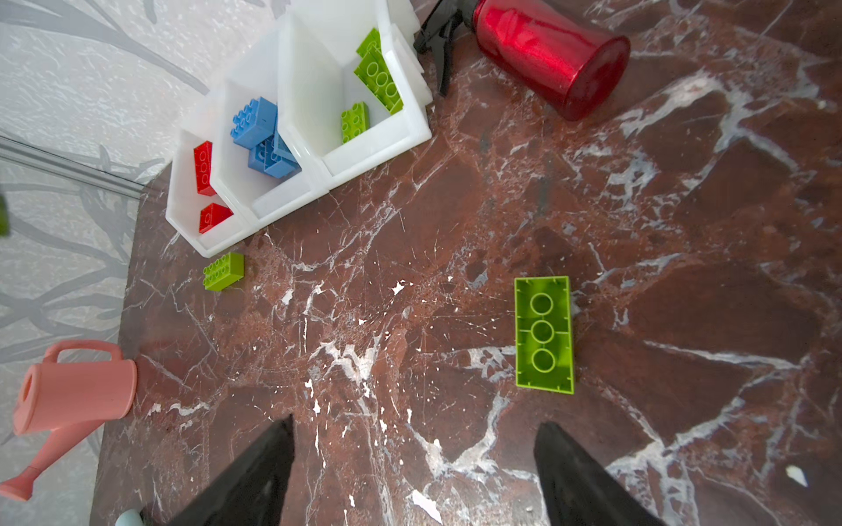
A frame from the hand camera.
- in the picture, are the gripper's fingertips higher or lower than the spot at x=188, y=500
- higher
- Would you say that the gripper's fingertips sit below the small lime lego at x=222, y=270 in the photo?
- yes
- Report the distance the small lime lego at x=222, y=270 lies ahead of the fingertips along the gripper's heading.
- 11.6 inches
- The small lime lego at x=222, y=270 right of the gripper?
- no
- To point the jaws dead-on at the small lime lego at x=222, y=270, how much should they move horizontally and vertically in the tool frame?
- 9.7 inches left and 3.9 inches down
